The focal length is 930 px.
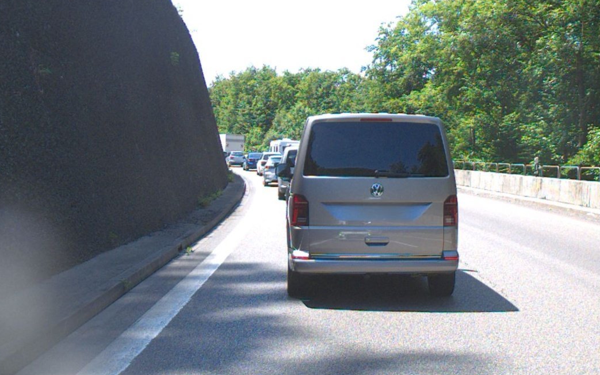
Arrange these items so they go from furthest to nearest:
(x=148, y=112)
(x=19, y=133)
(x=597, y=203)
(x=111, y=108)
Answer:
1. (x=597, y=203)
2. (x=148, y=112)
3. (x=111, y=108)
4. (x=19, y=133)

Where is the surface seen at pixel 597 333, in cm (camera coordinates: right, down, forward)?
(268, 125, 826)

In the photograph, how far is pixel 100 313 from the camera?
9315mm

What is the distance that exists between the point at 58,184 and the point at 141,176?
208 inches

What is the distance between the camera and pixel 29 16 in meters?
12.6

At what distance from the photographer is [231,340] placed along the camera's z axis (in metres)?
7.98

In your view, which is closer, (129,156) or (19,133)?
(19,133)

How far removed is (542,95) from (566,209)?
2232cm

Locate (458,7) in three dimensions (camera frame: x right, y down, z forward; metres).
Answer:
(8.59, -9.29, 49.75)

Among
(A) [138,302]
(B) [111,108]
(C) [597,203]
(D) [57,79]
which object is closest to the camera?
(A) [138,302]

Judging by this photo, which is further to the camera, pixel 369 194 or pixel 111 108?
pixel 111 108

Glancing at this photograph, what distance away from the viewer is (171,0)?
33233 mm

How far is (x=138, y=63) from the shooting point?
20.4 m

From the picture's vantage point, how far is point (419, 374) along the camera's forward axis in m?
6.62

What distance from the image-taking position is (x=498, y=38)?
169ft

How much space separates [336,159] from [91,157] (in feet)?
18.2

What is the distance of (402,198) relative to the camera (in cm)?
935

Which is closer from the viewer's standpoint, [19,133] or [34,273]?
[34,273]

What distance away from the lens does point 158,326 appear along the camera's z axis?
8635 mm

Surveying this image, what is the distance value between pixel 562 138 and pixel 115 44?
92.2 feet

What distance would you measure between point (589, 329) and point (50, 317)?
190 inches

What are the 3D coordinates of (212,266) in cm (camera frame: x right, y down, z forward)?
(-123, 105, 1323)

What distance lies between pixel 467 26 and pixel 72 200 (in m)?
44.8
